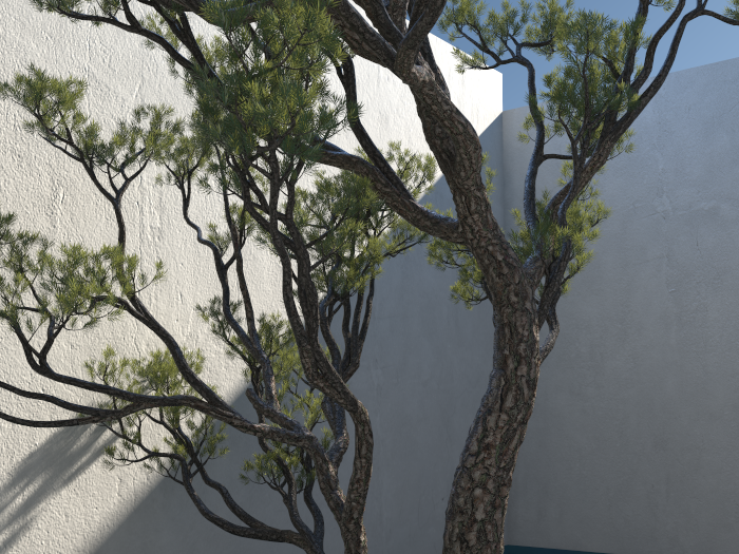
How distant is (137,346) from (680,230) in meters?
3.10

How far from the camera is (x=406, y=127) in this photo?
206 inches

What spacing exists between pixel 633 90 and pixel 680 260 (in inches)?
103

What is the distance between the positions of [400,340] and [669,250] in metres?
1.63

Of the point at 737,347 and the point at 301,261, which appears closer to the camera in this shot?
the point at 301,261

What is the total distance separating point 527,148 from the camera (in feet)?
19.4

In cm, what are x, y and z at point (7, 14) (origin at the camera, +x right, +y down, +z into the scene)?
(-126, -91, 342)

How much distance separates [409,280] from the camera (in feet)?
16.8

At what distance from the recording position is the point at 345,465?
455cm

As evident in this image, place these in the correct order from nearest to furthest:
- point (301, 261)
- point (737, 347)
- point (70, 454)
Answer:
point (301, 261) < point (70, 454) < point (737, 347)

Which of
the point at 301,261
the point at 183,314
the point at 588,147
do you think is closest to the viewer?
the point at 301,261

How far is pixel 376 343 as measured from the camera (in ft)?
15.9

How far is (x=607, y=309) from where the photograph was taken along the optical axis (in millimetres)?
5428

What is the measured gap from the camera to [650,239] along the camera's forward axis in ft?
17.4

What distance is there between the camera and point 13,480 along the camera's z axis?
3.22 meters

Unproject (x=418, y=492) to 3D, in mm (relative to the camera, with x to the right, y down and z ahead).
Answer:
(265, 1168, 4991)

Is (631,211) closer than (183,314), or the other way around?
(183,314)

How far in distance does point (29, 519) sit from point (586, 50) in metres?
2.39

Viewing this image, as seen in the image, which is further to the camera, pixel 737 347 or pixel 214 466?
pixel 737 347

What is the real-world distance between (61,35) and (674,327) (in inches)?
136

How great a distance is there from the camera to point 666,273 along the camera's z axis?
17.1ft

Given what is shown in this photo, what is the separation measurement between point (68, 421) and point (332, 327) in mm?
2023

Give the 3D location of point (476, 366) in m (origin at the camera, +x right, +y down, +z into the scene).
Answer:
(0.64, 0.54, 5.55)
